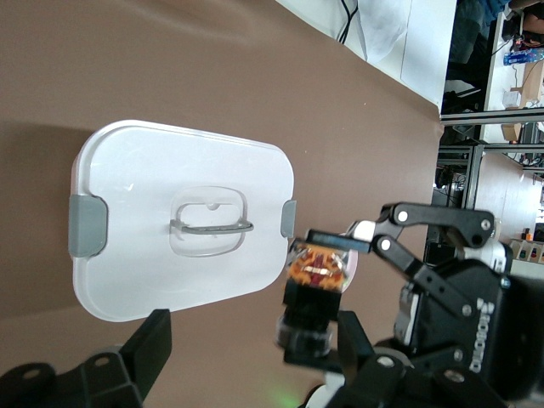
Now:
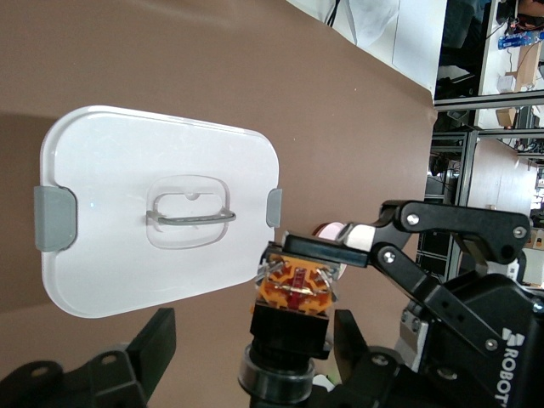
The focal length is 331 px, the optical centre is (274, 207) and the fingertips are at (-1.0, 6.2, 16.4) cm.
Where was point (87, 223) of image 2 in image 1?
[117, 231]
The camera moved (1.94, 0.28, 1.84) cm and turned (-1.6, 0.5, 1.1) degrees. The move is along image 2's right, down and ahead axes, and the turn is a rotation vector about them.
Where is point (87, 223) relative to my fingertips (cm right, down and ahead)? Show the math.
Match in image 1: (117, 231)
Lens distortion: small
Corrected for the turn = (117, 231) rotated by (1.6, -0.5, -1.1) degrees = (114, 225)
Parallax in x = 114 - 87 = 27 px
Pixels from centre = 114 - 274 = -160 px
Depth = (focal length * move right - pixels from centre * move ahead) / parallax = (331 * 1.94 - (-160) * 1.84) / 27 = (642.14 - (-294.4)) / 27 = 936.54 / 27 = 34.7 cm
Right of the camera: about -19.8 cm
Down from the camera: about 1.7 cm
Offset = (right, down, depth) - fingertips = (-19.8, 1.7, 34.7) - (-1.0, 6.2, 16.4) = (-18.8, -4.5, 18.3) cm
Between the fingers? no
